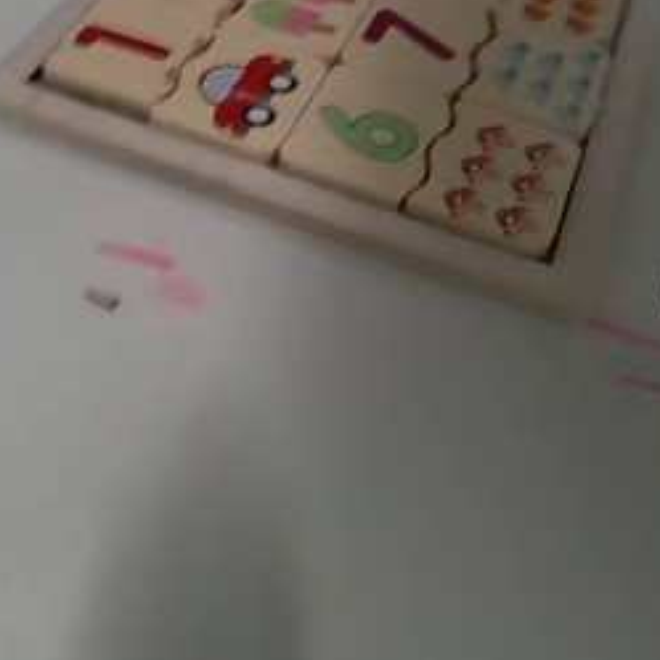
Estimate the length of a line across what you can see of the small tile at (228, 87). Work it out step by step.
Actual span ≈ 2.7 cm
Opposite edges: (182, 72), (300, 113)
Span in pixels = √((300 - 182)² + (113 - 72)²) = 125 px
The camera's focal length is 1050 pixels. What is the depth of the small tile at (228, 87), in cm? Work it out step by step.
Depth = focal length · actual span / span in pixels = 1050 · 2.7 / 125 = 22.7 cm
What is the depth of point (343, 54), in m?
0.233
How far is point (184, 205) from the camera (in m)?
0.202
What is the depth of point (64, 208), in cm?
19.8
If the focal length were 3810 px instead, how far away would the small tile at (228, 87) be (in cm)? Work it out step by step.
Depth = focal length · actual span / span in pixels = 3810 · 2.7 / 125 = 82.3 cm
